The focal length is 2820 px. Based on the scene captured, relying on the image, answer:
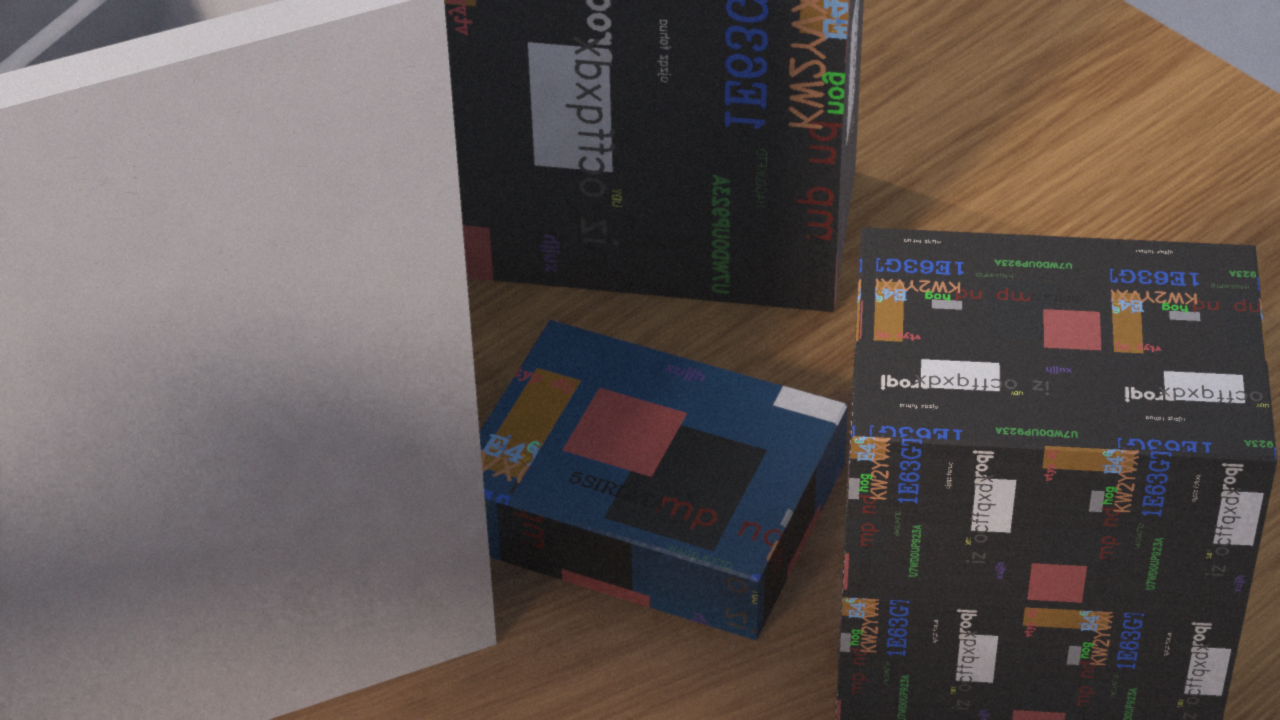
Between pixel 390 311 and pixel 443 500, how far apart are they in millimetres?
70

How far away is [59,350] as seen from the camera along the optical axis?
24.78 inches

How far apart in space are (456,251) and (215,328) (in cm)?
5.9

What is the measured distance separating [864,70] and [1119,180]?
0.095 metres

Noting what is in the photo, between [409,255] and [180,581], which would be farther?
[180,581]

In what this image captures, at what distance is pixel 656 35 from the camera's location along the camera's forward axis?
784 mm

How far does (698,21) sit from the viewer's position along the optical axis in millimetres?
778

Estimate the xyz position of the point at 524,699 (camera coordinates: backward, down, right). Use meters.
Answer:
(-0.747, 0.090, -0.031)

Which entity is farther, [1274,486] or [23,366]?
[1274,486]

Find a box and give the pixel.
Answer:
(657, 476)

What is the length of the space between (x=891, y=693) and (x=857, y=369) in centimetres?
9.1

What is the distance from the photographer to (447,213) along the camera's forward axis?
2.127 feet

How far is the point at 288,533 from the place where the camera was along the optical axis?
2.293 ft

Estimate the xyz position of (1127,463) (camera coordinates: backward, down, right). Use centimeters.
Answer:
(-60.7, 2.2, 10.5)

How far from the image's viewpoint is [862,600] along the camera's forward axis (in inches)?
25.47

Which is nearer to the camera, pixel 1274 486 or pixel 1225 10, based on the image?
pixel 1274 486

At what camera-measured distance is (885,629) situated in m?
0.654

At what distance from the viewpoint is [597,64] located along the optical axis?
79.4 cm
